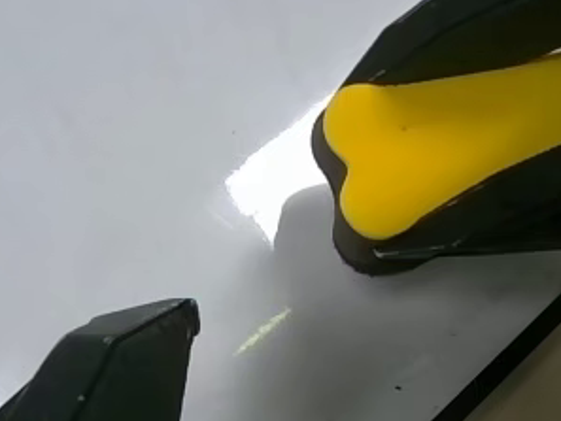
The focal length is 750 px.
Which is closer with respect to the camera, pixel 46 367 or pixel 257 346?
pixel 46 367

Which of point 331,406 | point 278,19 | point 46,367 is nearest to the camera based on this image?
point 46,367

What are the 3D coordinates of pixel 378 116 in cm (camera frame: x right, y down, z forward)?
(1.6, -1.6, 12.4)

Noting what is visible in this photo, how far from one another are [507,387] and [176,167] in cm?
8.5

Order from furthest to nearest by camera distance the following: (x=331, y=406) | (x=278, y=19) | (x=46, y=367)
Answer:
(x=278, y=19), (x=331, y=406), (x=46, y=367)

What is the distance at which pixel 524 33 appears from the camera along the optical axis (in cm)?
11.6

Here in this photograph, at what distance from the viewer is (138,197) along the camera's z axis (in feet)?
0.526

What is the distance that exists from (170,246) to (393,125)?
0.190 ft

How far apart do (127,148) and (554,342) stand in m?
0.101

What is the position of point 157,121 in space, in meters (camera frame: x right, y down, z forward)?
(-0.026, -0.019, 0.166)

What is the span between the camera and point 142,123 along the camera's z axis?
165 millimetres

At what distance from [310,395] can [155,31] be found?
0.087 meters

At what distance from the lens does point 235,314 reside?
6.09 inches

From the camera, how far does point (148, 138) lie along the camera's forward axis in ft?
0.539

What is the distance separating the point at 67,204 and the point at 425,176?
0.076 meters

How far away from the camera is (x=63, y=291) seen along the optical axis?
0.152m

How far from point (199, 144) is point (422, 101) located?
0.059 meters

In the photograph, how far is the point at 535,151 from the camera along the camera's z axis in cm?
12.0

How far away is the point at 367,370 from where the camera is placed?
154 mm

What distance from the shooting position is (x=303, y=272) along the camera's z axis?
15.8cm

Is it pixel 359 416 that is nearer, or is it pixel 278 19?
pixel 359 416

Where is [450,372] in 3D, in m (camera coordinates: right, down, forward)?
(0.036, 0.035, 0.155)
